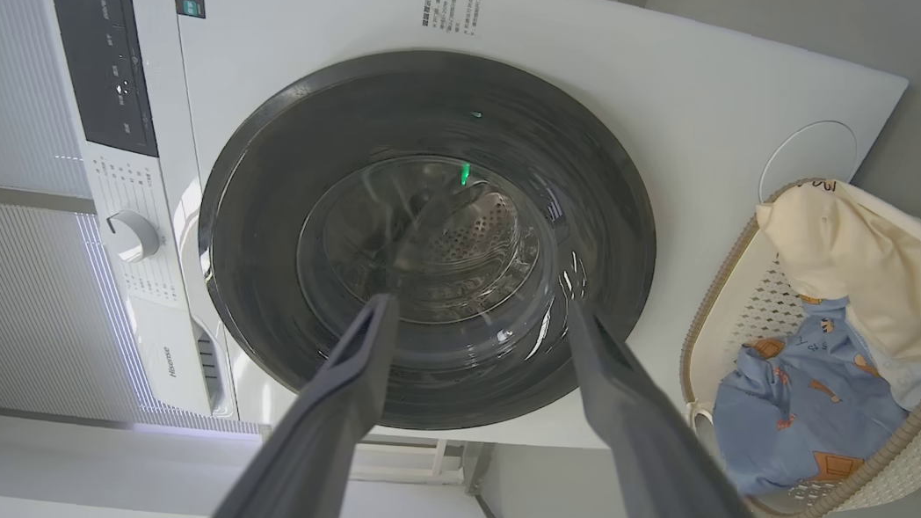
**Question:** How wide do my fingers need to spread to hold the knob seen at <133, 236>? A rough figure will do. Use a full sentence.
**Answer:** The knob seen at <133, 236> is roughly 5 centimeters across.

**Question:** How far into the scene is the door seen at <278, 186>, counting from the camera? A rough figure will do. Use a full sentence.
**Answer:** Relative to the camera, the door seen at <278, 186> sits at a depth of 39 centimeters.

